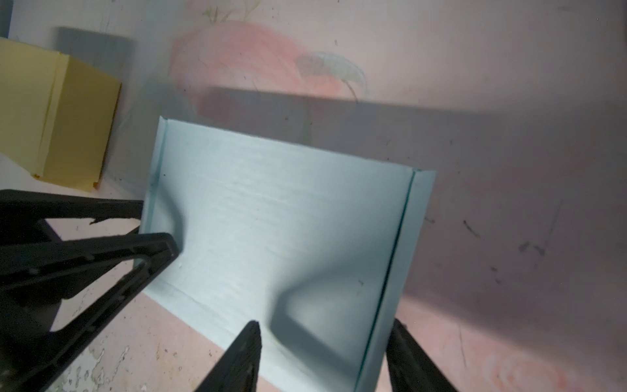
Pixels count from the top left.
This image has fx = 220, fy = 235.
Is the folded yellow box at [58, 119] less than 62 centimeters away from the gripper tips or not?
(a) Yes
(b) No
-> a
